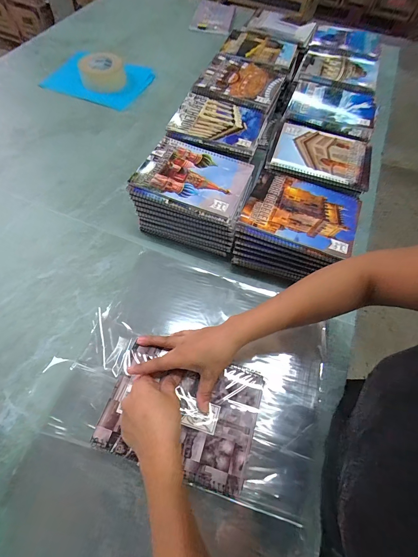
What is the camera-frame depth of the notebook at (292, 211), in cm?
49.2
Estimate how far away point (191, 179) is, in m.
0.507
